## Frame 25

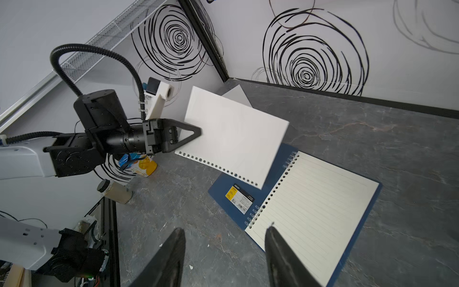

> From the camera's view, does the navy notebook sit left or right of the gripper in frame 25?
right
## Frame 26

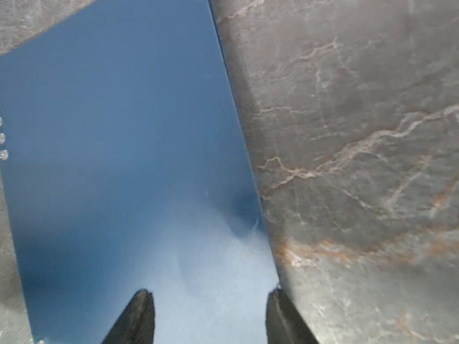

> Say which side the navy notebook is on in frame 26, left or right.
left
